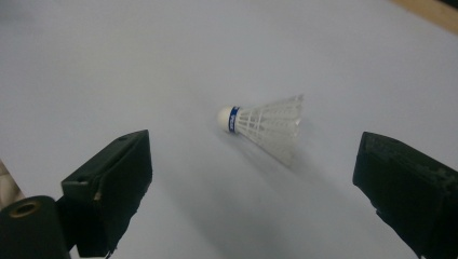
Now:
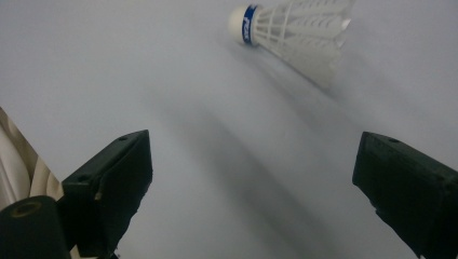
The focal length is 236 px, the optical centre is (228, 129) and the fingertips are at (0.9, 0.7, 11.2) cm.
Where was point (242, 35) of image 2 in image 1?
[228, 126]
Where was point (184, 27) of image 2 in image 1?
[182, 117]
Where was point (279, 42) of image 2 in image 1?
[255, 133]
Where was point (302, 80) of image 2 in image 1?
[271, 158]
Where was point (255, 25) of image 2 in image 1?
[237, 120]
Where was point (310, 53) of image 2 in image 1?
[277, 142]
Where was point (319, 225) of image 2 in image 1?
out of view
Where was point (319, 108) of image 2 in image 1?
[284, 180]
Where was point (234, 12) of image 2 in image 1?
[223, 110]
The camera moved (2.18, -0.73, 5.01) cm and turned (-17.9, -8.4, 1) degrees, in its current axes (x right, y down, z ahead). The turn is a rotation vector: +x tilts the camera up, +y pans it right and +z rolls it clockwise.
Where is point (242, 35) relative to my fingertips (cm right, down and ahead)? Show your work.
In image 1: (228, 126)
Lens distortion: small
Without the rotation = (228, 126) rotated by (17.9, 8.4, -1) degrees = (263, 49)
Parallax in x = 263 - 242 = 21 px
Pixels from centre = 263 - 228 = 35 px
Depth = (focal length * move right - pixels from centre * move ahead) / parallax = (236 * 2.18 - 35 * 5.01) / 21 = (514.48 - 175.35) / 21 = 339.13 / 21 = 16.1 cm
Right of the camera = (x - centre x) * depth / focal length = (242 - 228) * 16.1 / 236 = 1.0 cm
Down from the camera = (y - centre y) * depth / focal length = (35 - 129) * 16.1 / 236 = -6.4 cm
Offset = (right, down, depth) - fingertips = (1.0, -6.4, 16.1) - (0.9, 0.7, 11.2) = (0.1, -7.1, 4.9) cm
Between the fingers? no
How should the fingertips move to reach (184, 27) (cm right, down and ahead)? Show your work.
In image 1: (182, 117)
Lens distortion: small
Without the rotation = (182, 117) rotated by (17.9, 8.4, -1) degrees = (215, 41)
Parallax in x = 215 - 184 = 31 px
Pixels from centre = 215 - 228 = -13 px
Depth = (focal length * move right - pixels from centre * move ahead) / parallax = (236 * 2.18 - (-13) * 5.01) / 31 = (514.48 - (-65.13)) / 31 = 579.61 / 31 = 18.7 cm
Right of the camera = (x - centre x) * depth / focal length = (184 - 228) * 18.7 / 236 = -3.5 cm
Down from the camera = (y - centre y) * depth / focal length = (27 - 129) * 18.7 / 236 = -8.1 cm
Offset = (right, down, depth) - fingertips = (-3.5, -8.1, 18.7) - (0.9, 0.7, 11.2) = (-4.4, -8.8, 7.5) cm
Between the fingers? no
